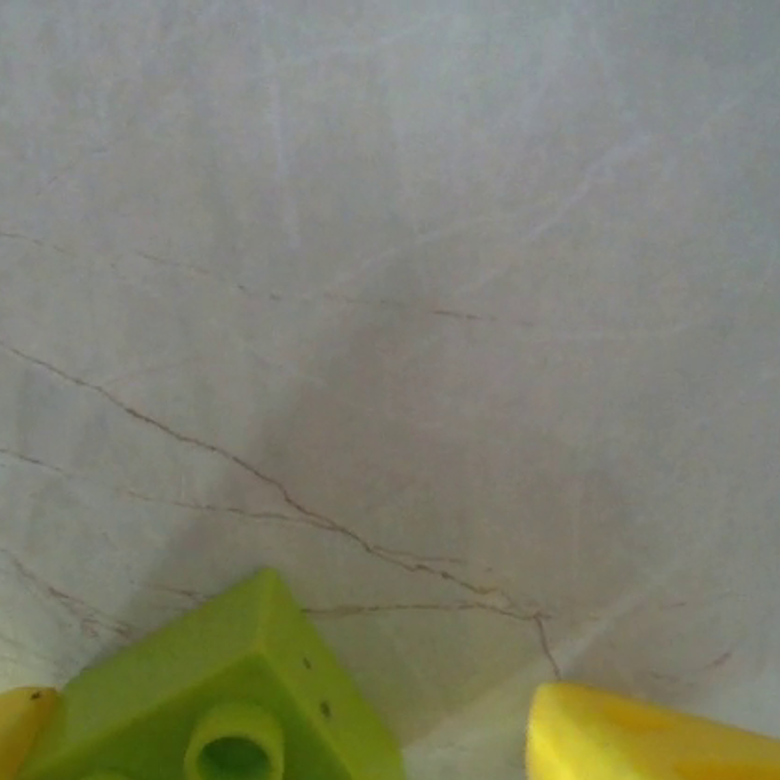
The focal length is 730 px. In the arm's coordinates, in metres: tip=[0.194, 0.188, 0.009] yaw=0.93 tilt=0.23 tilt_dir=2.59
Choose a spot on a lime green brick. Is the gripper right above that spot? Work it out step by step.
Lime green brick: at (227, 758)
Spot straight below the gripper: (294, 723)
Gap right in the image ≈ -0.006 m
Gap up in the image ≈ 0.011 m, ignoring height (the point only appears below the landing spot because of the viewpoint)
Image right, in the arm's axes = (cos(yaw), sin(yaw)) = (cos(0.93), sin(0.93)) = (0.598, 0.802)
Image up, in the arm's axes = (-sin(yaw), cos(yaw)) = (-0.802, 0.598)
Move = gap right × image right + gap up × image up = -0.006 × (0.598, 0.802) + 0.011 × (-0.802, 0.598) = (-0.012, 0.002) m
Target = tip + move = (0.194, 0.188) + (-0.012, 0.002) = (0.182, 0.190) m
Length of the move = √((-0.012)² + 0.002²) = 0.012 m
Lined up (within 0.02 m)? 0.012 < 0.02, so yes
